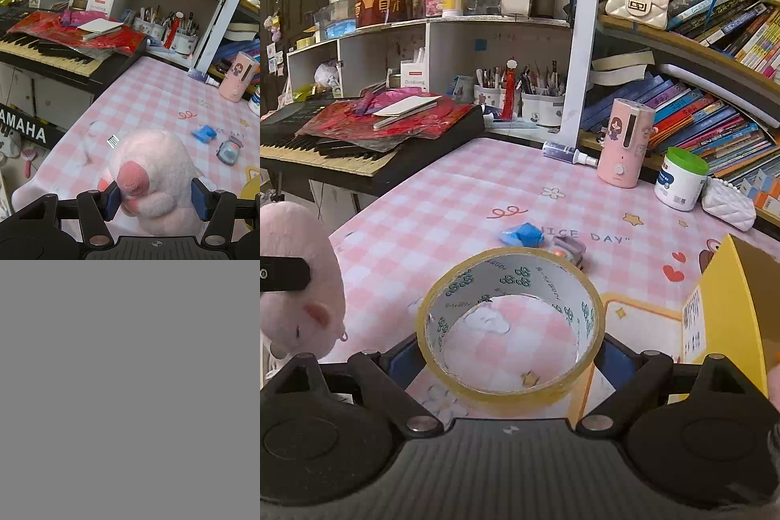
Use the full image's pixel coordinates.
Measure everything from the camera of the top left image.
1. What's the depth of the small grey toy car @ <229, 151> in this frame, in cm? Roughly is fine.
36 centimeters
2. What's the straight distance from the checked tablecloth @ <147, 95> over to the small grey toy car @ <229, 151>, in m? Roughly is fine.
0.25 meters
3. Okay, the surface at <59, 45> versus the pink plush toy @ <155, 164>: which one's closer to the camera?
the pink plush toy @ <155, 164>
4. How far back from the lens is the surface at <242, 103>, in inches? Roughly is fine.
25 inches
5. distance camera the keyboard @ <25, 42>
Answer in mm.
553 millimeters
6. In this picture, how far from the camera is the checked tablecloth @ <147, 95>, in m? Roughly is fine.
0.50 meters
